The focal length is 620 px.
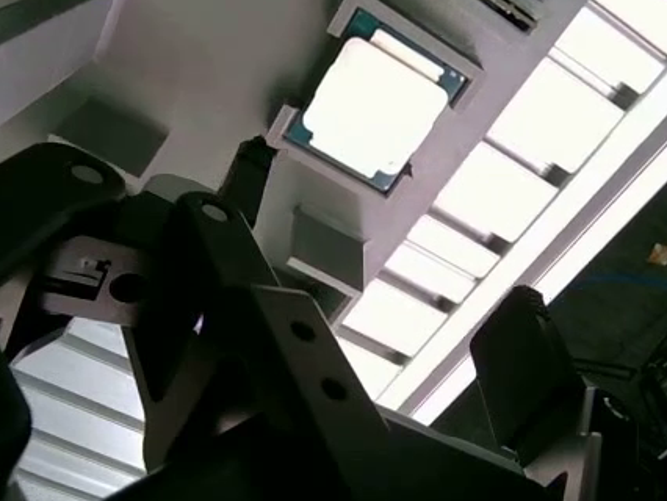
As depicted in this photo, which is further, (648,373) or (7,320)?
(648,373)

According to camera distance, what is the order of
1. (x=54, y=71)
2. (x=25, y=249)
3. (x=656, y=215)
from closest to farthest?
1. (x=25, y=249)
2. (x=54, y=71)
3. (x=656, y=215)

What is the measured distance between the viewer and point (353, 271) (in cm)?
24.9

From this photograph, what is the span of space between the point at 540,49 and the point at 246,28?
0.108 m

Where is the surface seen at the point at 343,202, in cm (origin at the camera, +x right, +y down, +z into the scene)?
(0.4, -2.0, 26.4)

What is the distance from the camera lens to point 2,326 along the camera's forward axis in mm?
87

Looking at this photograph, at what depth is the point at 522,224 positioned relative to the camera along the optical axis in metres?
0.275

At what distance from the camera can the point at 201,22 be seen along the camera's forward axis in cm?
22.8

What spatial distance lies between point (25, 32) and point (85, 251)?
0.088 m

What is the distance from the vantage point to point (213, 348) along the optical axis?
9.8cm

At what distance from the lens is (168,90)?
24.1cm

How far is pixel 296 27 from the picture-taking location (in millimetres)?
228

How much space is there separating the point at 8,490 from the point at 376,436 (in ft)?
0.138

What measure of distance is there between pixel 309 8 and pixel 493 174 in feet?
0.330

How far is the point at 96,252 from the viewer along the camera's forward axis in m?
0.103

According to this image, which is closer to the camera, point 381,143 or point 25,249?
point 25,249

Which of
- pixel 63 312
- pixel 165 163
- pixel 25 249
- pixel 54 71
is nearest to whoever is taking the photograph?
pixel 25 249

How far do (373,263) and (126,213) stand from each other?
0.177 meters

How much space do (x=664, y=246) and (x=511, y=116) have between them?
112.9 cm

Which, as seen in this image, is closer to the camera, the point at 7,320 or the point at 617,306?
the point at 7,320

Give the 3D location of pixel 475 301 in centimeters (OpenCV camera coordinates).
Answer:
(6.8, 2.5, 29.6)

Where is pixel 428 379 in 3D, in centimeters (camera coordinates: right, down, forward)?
(5.0, 6.8, 32.2)

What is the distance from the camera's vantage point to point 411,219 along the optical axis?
10.53 inches
